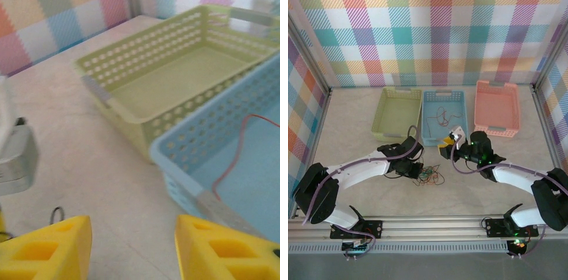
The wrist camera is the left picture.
Tell me how far the end effector's fingertips are from the green basket seen at (178, 76). I need it in cm. Format: JSON
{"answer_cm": 37.2}
How far do I shift left or right to line up with the blue basket seen at (202, 204) in cm? Format: JSON Count left as positive.
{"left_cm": -4.9}
Along the approach vector, what's the offset from the TCP to the blue basket seen at (202, 204) in cm? Format: JSON
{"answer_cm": 5.6}
